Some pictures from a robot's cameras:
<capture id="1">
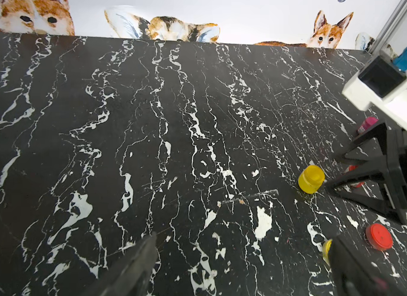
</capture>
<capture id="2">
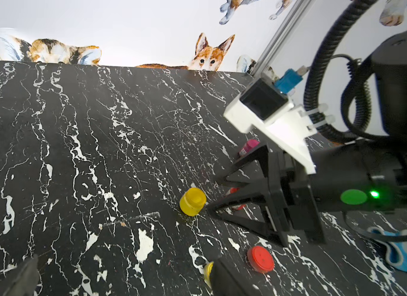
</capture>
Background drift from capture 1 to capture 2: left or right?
left

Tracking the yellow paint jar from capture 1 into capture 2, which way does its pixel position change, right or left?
left

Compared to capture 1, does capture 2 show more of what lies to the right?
yes

